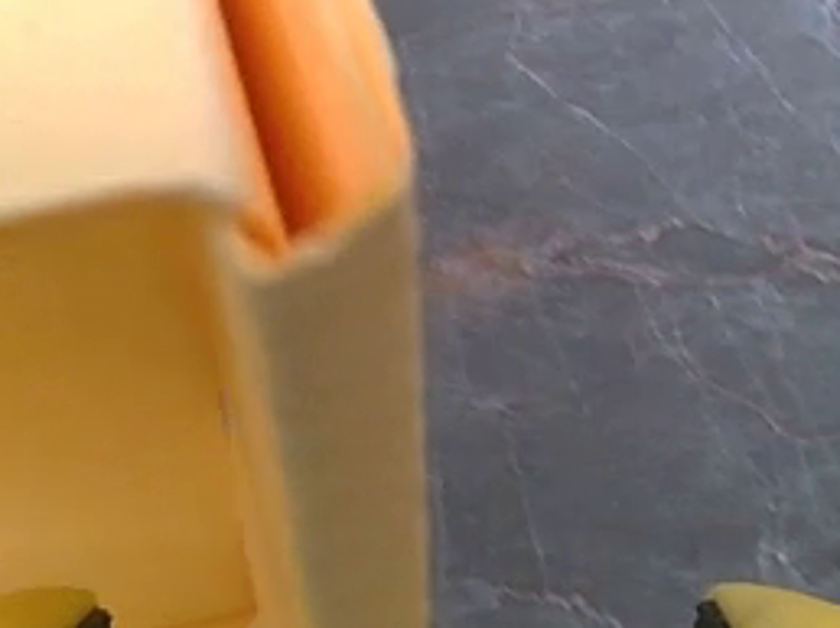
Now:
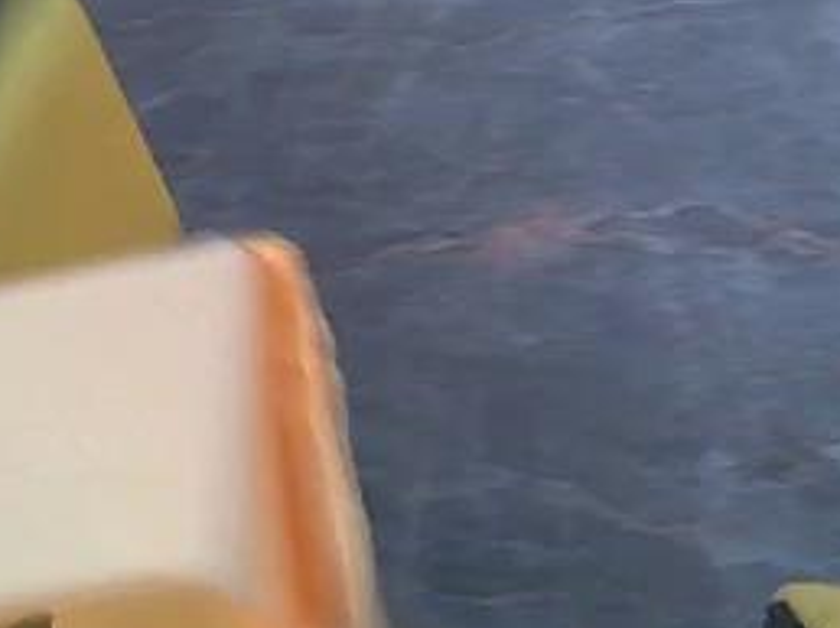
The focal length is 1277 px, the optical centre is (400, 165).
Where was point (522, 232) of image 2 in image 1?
[469, 266]
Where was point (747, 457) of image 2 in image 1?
[810, 546]
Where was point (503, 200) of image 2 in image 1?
[439, 226]
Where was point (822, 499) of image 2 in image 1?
out of view
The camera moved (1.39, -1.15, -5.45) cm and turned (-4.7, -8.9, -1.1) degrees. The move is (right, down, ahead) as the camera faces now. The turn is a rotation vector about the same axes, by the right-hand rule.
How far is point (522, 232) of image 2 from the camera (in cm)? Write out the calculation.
Same point in image 1: (469, 266)
Lens distortion: small
Corrected for the turn = (469, 266) rotated by (4.7, 8.9, 1.1) degrees = (670, 165)
Shift in x = 670 - 522 = 148 px
Pixels from centre = 670 - 400 = 270 px
Depth = (focal length * move right - pixels from centre * move ahead) / shift = (1277 * 1.39 - 270 * (-5.45)) / 148 = (1775.03 - (-1471.5)) / 148 = 3246.53 / 148 = 21.9 cm
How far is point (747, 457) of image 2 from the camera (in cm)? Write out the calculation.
Same point in image 1: (810, 546)
Lens distortion: small
Corrected for the turn = (810, 546) rotated by (4.7, 8.9, 1.1) degrees = (1023, 465)
Shift in x = 1023 - 747 = 276 px
Pixels from centre = 1023 - 400 = 623 px
Depth = (focal length * move right - pixels from centre * move ahead) / shift = (1277 * 1.39 - 623 * (-5.45)) / 276 = (1775.03 - (-3395.35)) / 276 = 5170.38 / 276 = 18.7 cm
